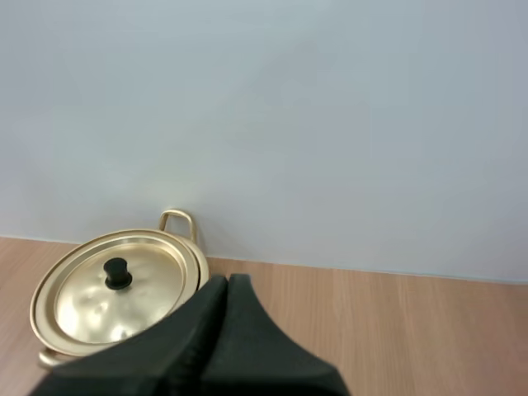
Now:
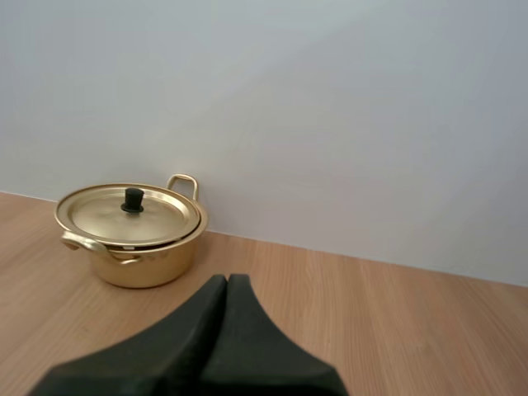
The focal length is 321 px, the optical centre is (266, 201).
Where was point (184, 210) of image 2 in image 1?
[180, 261]
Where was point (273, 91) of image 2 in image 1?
[258, 104]
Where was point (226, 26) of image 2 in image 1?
[171, 27]
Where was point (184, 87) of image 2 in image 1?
[142, 113]
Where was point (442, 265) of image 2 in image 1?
[503, 270]
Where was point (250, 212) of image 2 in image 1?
[260, 236]
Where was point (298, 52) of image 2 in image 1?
[282, 47]
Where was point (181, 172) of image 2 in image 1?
[172, 206]
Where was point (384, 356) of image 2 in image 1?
out of view
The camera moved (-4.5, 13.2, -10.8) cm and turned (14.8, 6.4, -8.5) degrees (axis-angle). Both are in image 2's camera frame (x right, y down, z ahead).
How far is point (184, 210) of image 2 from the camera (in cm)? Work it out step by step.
In image 1: (180, 261)
Lens distortion: small
With the camera's turn undone = (180, 261) rotated by (-14.8, -6.4, 8.5) degrees = (115, 339)
Shift in y = 339 - 210 = 129 px
Pixels from centre = 339 - 201 = 138 px
Depth = (focal length * move down - pixels from centre * move ahead) / shift = (321 * 13.2 - 138 * (-10.8)) / 129 = (4237.2 - (-1490.4)) / 129 = 5727.6 / 129 = 44.4 cm
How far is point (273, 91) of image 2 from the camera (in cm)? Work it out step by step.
In image 1: (258, 104)
Lens distortion: small
With the camera's turn undone = (258, 104) rotated by (-14.8, -6.4, 8.5) degrees = (231, 186)
Shift in y = 186 - 91 = 95 px
Pixels from centre = 186 - 201 = -15 px
Depth = (focal length * move down - pixels from centre * move ahead) / shift = (321 * 13.2 - (-15) * (-10.8)) / 95 = (4237.2 - 162) / 95 = 4075.2 / 95 = 42.9 cm
